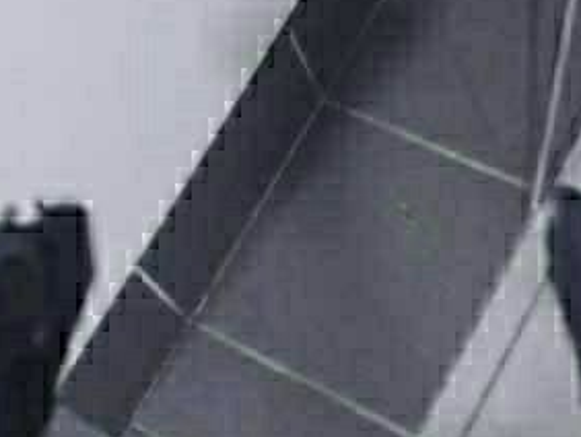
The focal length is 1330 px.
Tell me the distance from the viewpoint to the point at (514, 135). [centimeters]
Its depth is about 130.2 centimeters.
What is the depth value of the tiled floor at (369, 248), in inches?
Around 51.3 inches.
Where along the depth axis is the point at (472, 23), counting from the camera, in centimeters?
Approximately 135.5 centimeters.
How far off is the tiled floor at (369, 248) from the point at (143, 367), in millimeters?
roughly 246 millimeters
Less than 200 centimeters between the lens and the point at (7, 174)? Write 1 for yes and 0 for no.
1
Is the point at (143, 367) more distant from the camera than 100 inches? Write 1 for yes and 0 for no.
0
